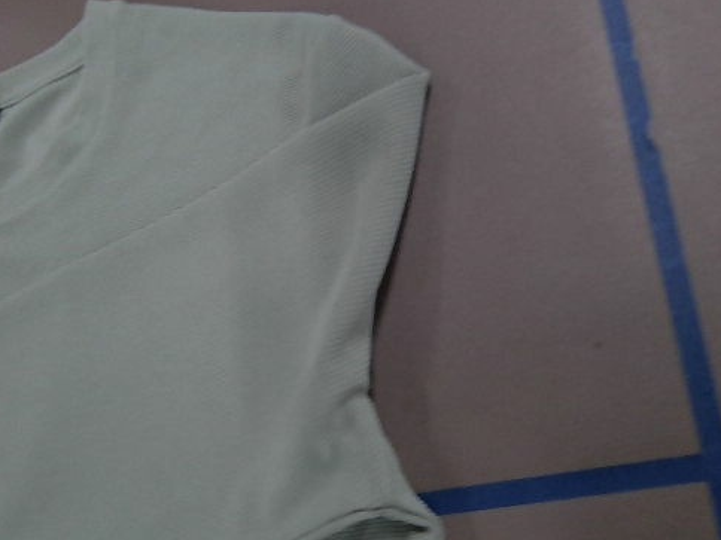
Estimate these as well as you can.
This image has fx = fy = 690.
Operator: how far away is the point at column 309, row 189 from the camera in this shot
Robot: 0.334 metres
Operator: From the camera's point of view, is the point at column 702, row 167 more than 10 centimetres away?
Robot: yes
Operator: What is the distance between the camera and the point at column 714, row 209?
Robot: 0.267 metres
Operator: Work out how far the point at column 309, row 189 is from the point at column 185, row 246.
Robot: 0.072 metres
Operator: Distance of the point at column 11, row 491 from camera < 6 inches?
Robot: no
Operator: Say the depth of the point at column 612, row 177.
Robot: 0.286 metres
